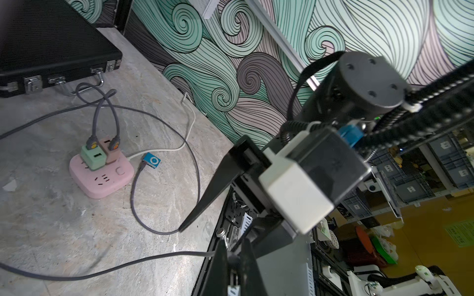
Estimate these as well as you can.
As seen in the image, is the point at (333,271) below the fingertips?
Yes.
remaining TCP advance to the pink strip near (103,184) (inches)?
8.7 inches ahead.
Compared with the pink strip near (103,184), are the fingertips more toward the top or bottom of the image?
The fingertips are closer to the bottom edge than the pink strip near (103,184).
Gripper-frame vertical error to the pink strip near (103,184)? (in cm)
Shift 12.9 centimetres down.
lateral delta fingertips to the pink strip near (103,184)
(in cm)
About 27.6 centimetres to the left, I think.
